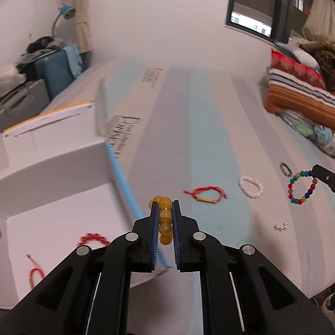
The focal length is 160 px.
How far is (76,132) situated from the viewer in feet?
1.39

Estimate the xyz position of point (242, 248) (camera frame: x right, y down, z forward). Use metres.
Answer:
(0.037, 0.039, 0.063)

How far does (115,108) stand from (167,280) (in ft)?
1.96

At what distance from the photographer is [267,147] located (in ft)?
1.72

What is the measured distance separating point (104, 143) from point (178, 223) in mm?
226

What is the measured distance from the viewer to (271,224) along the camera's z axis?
310 mm

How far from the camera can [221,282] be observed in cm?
4.5

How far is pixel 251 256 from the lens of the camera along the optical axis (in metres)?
0.06

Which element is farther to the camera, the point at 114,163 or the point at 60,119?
the point at 60,119

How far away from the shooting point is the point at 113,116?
0.54 m

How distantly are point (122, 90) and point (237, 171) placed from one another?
2.097 feet

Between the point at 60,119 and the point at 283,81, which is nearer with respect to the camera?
the point at 60,119

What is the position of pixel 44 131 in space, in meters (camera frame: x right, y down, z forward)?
(-0.372, -0.110, 0.368)

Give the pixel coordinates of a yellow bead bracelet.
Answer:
(164, 221)

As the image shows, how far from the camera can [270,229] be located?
302mm

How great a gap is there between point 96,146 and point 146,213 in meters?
0.16

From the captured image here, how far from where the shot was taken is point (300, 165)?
1.577 feet

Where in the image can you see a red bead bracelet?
[94, 238]

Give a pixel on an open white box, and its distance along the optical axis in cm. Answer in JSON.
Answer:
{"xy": [63, 211], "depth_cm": 27.9}

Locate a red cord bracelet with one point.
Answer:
[36, 274]

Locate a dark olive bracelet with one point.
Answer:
(286,168)

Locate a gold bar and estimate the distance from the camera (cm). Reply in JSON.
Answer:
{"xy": [206, 200], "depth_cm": 33.6}
